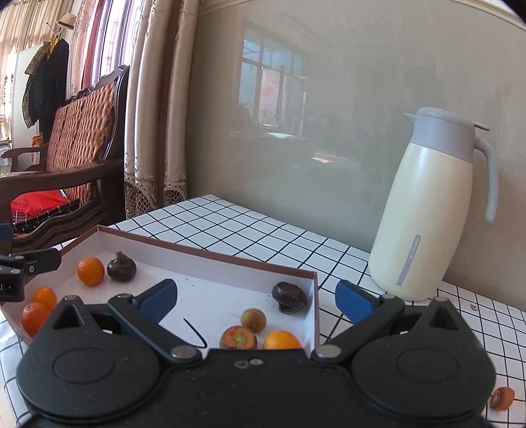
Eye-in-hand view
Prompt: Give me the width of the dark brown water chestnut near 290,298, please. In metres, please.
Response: About 0.030 meters.

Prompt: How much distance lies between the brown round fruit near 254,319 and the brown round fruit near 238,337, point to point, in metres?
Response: About 0.030 meters.

